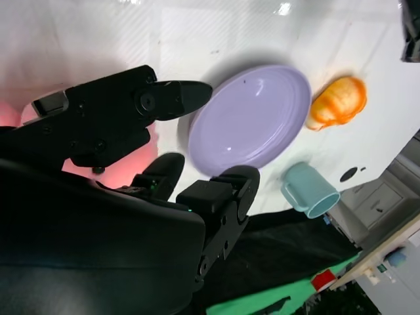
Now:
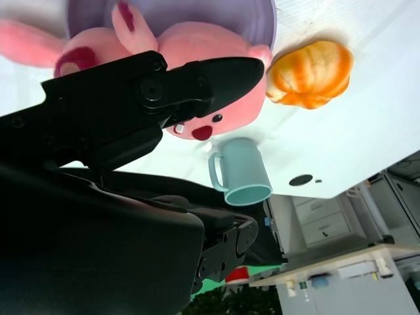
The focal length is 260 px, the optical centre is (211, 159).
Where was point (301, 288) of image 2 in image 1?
[381, 271]
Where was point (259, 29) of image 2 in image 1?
[298, 94]
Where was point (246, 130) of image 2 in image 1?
[297, 157]
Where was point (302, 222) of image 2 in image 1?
[352, 207]
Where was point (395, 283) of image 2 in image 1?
out of view
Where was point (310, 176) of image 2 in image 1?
[355, 168]
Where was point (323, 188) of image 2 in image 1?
[369, 172]
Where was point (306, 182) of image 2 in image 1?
[353, 174]
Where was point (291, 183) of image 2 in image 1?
[341, 180]
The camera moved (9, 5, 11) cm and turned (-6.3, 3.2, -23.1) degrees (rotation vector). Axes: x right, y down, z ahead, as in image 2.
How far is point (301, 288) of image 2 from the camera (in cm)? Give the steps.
In image 1: (381, 271)
Lens distortion: small
With the camera's turn undone = (381, 271) rotated by (6.3, -3.2, 23.1) degrees = (307, 286)
Parallax in x = 307 - 301 = 6 px, too small to triangulate
Depth by eye ≈ 227.4 cm
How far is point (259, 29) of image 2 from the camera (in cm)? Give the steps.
In image 1: (298, 94)
Lens distortion: small
With the camera's turn undone = (298, 94) rotated by (6.3, -3.2, 23.1) degrees = (309, 102)
Parallax in y = 102 - 29 = 73 px
Pixels from centre = 102 - 159 = -57 px
Depth = (focal length × move down - pixels from centre × move ahead) / parallax = (260 × 5 - (-57) × 11) / 73 = (1300 - (-627)) / 73 = 1927 / 73 = 26.4 cm
